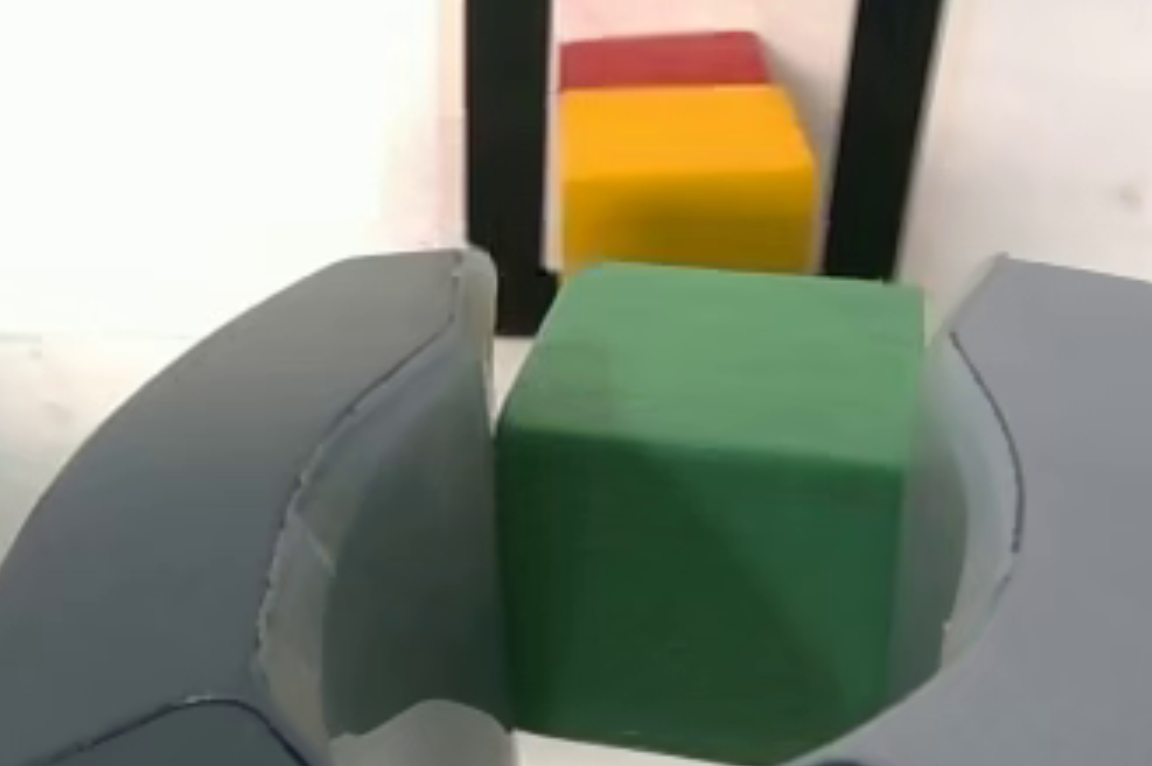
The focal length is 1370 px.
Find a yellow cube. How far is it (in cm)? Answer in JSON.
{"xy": [681, 176], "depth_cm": 22.4}
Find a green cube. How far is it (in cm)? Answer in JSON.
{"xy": [751, 536], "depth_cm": 12.2}
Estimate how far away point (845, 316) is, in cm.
14.3
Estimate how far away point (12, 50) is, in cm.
29.2
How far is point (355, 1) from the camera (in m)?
0.282
